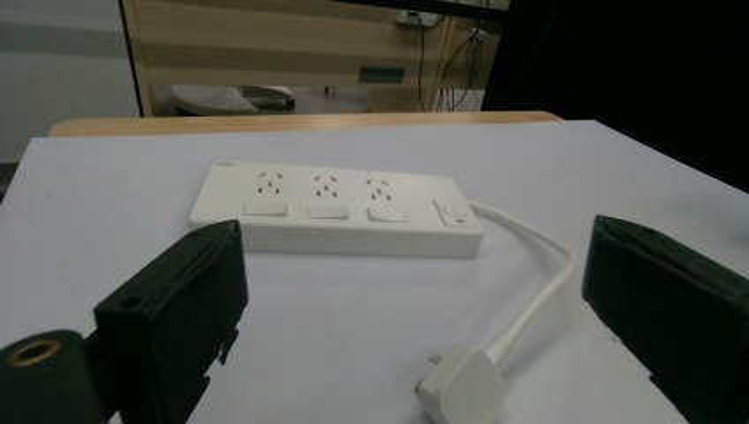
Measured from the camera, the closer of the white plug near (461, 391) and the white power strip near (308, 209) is the white plug.
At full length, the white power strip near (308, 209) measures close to 21 cm.
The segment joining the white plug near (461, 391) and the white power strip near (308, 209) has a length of 16 cm.
